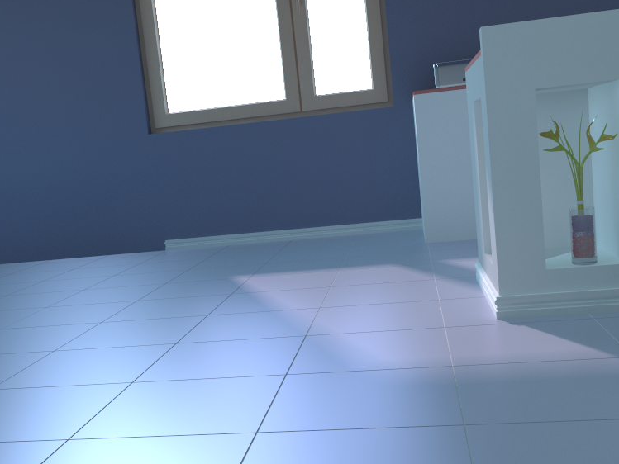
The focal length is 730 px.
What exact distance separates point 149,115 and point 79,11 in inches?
28.8

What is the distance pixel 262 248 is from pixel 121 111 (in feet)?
4.02

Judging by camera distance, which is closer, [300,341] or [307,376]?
[307,376]

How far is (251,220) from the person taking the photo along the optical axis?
14.4 feet

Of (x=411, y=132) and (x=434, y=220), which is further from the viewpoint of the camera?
(x=411, y=132)

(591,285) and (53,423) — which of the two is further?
(591,285)

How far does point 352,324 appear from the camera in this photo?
217 centimetres

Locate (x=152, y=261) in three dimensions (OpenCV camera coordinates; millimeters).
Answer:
(-872, 163, 4041)

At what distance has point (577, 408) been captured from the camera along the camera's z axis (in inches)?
53.9

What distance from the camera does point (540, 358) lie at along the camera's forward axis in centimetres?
168

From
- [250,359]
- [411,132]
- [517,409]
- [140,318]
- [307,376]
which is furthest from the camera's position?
[411,132]

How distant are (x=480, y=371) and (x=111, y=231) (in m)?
3.32

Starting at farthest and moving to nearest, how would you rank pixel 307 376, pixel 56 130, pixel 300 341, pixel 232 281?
pixel 56 130 > pixel 232 281 > pixel 300 341 > pixel 307 376

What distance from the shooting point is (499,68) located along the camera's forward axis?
200cm

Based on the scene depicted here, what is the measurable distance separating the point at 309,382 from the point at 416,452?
0.46m

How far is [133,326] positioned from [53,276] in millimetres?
1580

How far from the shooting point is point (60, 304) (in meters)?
2.98

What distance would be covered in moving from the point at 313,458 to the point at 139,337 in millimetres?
1150

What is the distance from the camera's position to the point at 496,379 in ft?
5.15

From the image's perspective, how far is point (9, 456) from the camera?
54.5 inches

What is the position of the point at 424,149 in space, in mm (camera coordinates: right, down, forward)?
(561, -406, 3620)

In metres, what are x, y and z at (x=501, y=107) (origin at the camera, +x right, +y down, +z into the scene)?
(0.52, -0.34, 2.01)

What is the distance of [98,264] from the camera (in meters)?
4.13
